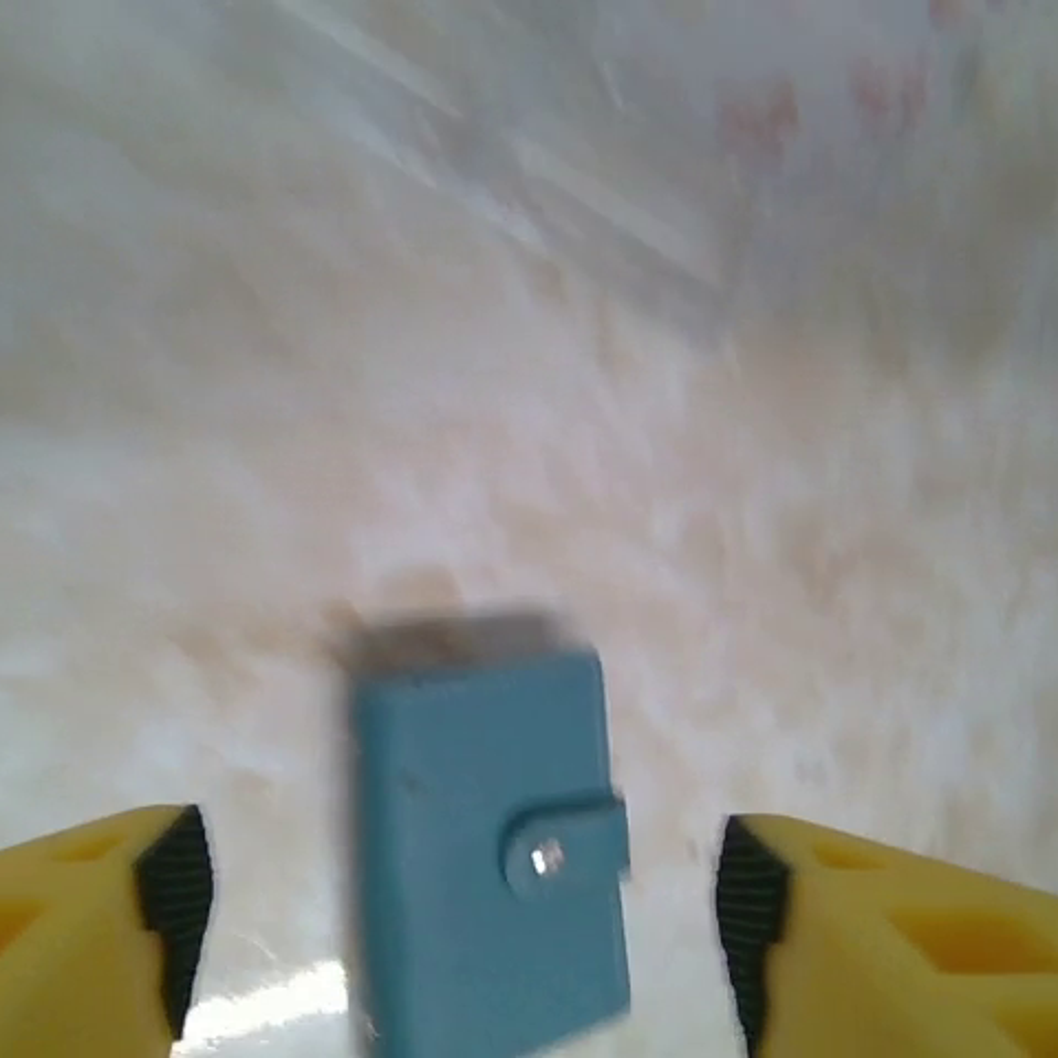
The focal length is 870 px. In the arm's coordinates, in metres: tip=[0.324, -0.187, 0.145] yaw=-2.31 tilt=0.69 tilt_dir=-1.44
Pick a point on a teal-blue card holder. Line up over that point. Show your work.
Teal-blue card holder: pixel (494, 821)
Where the gripper would land: (207, 699)
Error right in the image ~ 0.069 m
Error up in the image ~ -0.032 m
Image right, in the arm's axes = (cos(yaw), sin(yaw)) = (cos(-2.31), sin(-2.31)) = (-0.674, -0.739)
Image up, in the arm's axes = (-sin(yaw), cos(yaw)) = (0.739, -0.674)
Move = error right * image right + error up * image up = 0.069 * (-0.674, -0.739) + (-0.032) * (0.739, -0.674) = (-0.070, -0.029) m
Goal = tip + move = (0.324, -0.187) + (-0.070, -0.029) = (0.254, -0.216) m
Length of the move = sqrt((-0.070)**2 + (-0.029)**2) = 0.076 m
Lined up already (within 0.02 m)? 0.076 >= 0.02, so no
